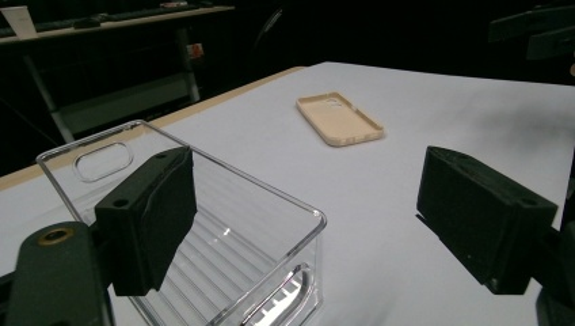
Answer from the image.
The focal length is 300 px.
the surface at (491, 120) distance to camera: 414 mm
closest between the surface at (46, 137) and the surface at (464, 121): The surface at (464, 121)
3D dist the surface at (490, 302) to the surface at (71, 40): 1200 mm
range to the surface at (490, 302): 195 mm
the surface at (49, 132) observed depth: 1521 mm
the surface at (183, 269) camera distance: 234 mm
